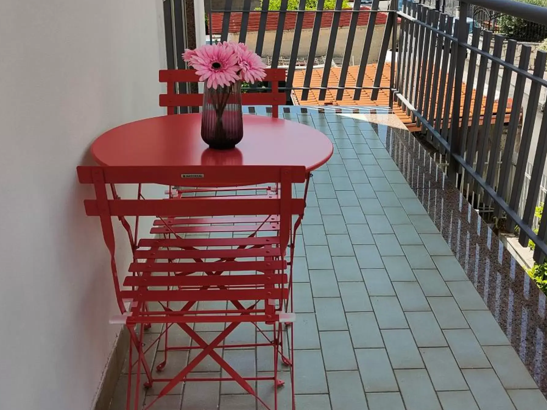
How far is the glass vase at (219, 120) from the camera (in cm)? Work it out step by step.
Edge pixels: (223, 86), (222, 150)
Real span ~ 21.7 cm
Span in pixels = sqrt((223 - 222)**2 + (150 - 86)**2) = 64 px
Focal length ~ 650 px
Depth = focal length * real span / span in pixels = 650 * 21.7 / 64 = 220.4 cm
